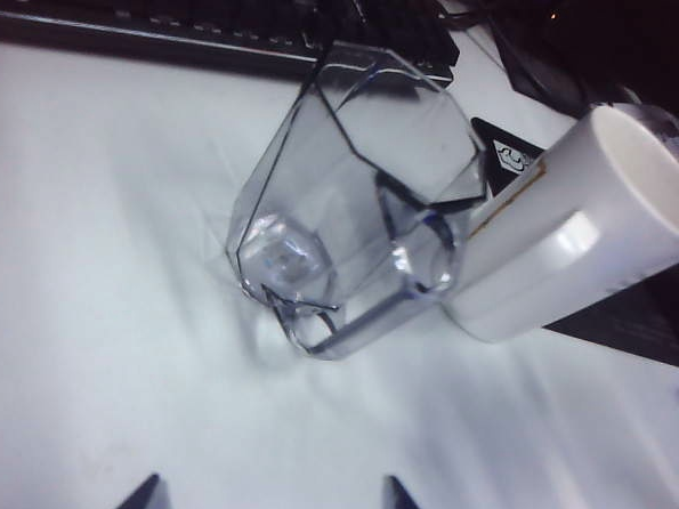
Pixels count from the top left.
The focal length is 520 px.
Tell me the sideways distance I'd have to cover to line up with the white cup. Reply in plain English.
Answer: 0.123 m to the right, more or less.
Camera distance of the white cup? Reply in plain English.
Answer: Roughly 0.231 m.
